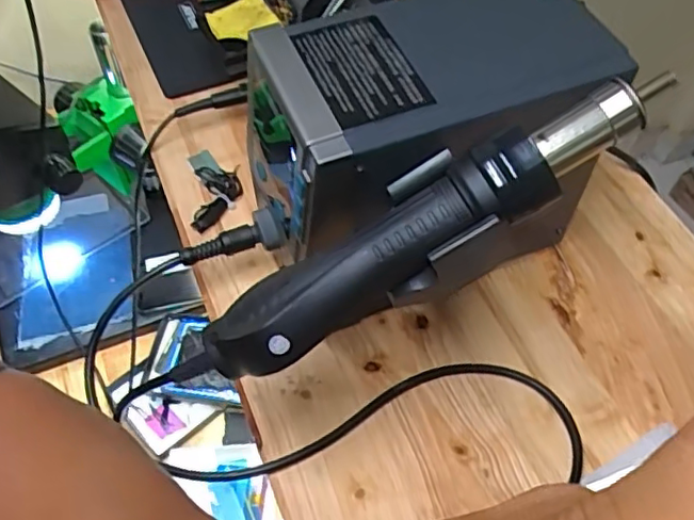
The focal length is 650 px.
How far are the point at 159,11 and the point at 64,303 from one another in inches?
13.26

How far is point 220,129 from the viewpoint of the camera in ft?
1.758

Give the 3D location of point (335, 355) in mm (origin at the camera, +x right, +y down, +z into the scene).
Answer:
(-7, 61, 419)

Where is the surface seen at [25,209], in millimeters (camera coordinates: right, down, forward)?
(-306, -48, 623)

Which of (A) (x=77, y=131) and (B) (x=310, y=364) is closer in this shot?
(B) (x=310, y=364)

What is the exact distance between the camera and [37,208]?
634mm

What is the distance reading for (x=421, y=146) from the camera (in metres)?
0.313

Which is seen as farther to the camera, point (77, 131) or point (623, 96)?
point (77, 131)

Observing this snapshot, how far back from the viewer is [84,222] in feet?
2.629

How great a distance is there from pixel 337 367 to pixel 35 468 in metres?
0.228

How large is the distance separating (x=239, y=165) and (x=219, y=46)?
0.123 m

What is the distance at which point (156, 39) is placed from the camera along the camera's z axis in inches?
23.76

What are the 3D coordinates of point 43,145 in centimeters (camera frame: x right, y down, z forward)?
(-27.3, -10.3, 58.9)

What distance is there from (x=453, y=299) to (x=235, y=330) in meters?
0.178

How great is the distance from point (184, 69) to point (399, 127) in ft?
1.147

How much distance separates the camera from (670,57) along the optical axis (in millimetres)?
1535

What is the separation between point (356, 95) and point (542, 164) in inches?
3.70

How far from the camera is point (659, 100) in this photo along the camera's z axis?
5.560ft

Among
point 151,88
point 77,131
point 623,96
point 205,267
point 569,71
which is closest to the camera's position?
point 623,96

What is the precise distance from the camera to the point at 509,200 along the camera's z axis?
302mm

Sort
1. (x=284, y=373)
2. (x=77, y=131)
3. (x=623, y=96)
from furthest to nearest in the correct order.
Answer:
1. (x=77, y=131)
2. (x=284, y=373)
3. (x=623, y=96)

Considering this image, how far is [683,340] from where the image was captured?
418 mm
